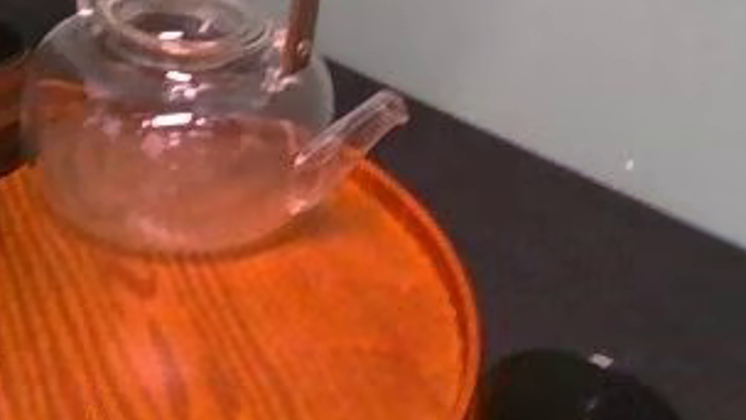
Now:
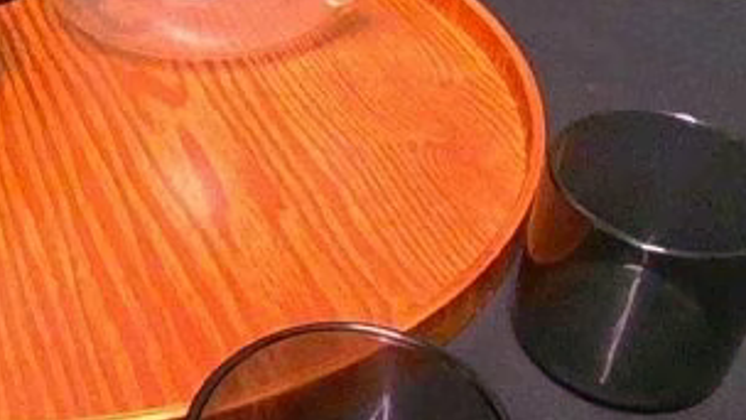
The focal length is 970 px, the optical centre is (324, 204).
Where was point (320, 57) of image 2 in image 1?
[281, 255]
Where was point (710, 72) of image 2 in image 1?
[629, 288]
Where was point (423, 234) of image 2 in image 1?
out of view
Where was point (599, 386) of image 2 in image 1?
out of view
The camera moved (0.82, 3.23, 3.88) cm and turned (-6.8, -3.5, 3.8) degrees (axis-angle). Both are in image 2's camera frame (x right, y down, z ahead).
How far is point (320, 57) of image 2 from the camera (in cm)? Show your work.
In image 1: (281, 255)
Lens distortion: small
Without the rotation = (281, 255) rotated by (6.8, 3.5, -3.8) degrees = (340, 141)
Shift in y = 141 - 57 = 84 px
Pixels from centre = 141 - 204 = -63 px
Depth = (focal length * move down - pixels from centre * move ahead) / shift = (970 * 3.23 - (-63) * 3.88) / 84 = (3133.1 - (-244.44)) / 84 = 3377.54 / 84 = 40.2 cm
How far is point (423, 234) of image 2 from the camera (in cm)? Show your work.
In image 1: out of view, so can't triangulate
Depth by eye: about 31.7 cm
